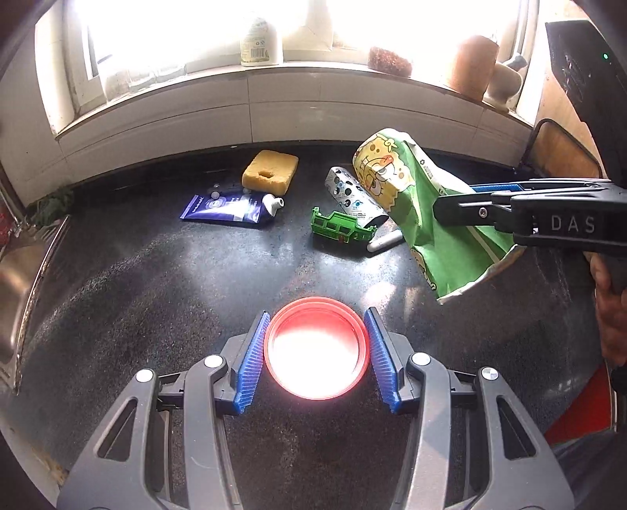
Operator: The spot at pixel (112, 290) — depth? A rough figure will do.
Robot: 23 cm
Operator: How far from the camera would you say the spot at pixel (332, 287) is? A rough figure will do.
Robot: 26 cm
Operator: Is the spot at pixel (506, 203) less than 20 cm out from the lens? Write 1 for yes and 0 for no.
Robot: 1
